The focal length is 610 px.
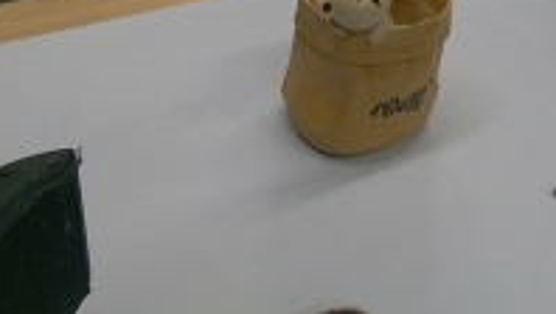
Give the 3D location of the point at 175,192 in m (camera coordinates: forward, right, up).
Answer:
(0.306, -0.050, -0.017)

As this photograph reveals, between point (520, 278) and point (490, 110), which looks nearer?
point (520, 278)

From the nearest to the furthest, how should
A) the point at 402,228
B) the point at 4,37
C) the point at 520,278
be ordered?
the point at 520,278 → the point at 402,228 → the point at 4,37

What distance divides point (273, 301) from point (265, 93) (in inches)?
5.81

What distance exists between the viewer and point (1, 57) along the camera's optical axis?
0.393 meters

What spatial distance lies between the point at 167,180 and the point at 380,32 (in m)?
0.129

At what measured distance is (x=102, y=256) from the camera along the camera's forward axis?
276mm

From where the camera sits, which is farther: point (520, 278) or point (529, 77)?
point (529, 77)

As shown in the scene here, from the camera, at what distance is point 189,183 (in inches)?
12.24

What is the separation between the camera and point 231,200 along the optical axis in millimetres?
302

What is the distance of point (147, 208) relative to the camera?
29.8 cm

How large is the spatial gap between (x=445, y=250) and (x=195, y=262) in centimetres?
11.4

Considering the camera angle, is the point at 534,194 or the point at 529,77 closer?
the point at 534,194

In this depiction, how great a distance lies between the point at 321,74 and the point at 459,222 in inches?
3.87

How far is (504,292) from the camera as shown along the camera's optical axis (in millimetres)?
262

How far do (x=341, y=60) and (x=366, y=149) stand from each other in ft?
0.181

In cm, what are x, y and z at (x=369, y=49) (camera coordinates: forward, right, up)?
(28.0, 4.3, 5.0)

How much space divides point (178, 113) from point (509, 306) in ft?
0.667

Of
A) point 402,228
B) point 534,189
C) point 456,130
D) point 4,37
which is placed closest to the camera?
point 402,228

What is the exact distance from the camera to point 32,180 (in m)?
0.082

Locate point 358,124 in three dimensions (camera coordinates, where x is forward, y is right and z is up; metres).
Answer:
(0.306, 0.041, 0.016)

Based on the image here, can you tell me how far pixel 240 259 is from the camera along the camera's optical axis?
0.275 m

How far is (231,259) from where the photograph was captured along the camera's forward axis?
275mm
